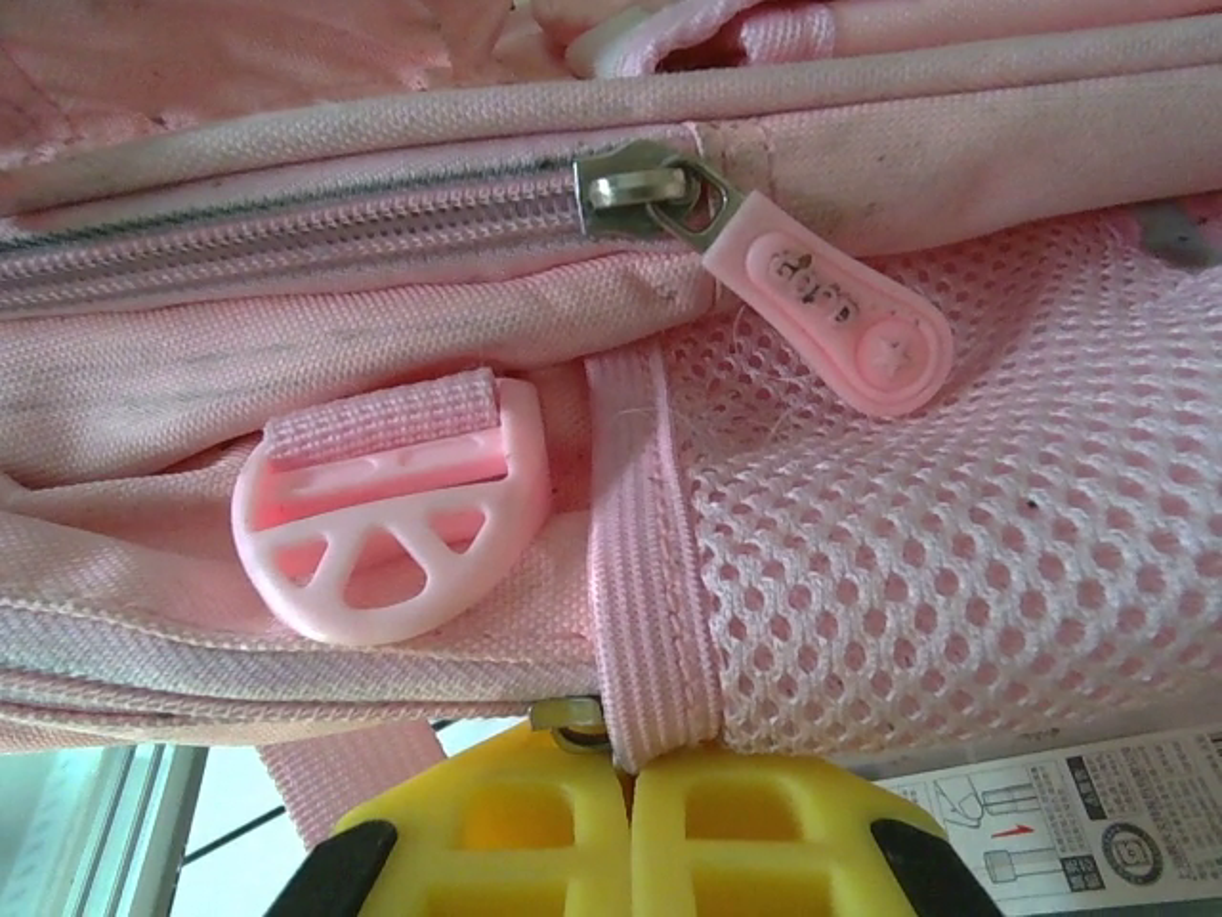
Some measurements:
Q1. Verify: width of the pink webbing strip > 0.9 inches? Write 1 for yes and 0 for no.
A1. 0

